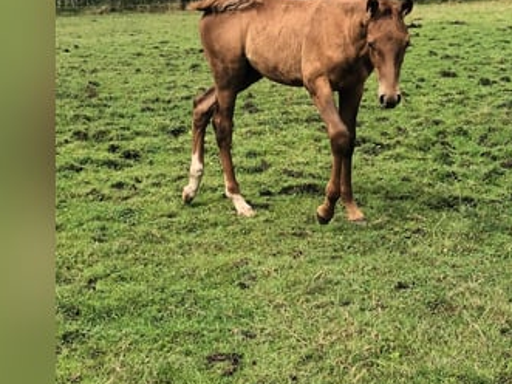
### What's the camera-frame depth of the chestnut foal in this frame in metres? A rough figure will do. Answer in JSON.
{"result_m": 4.0}

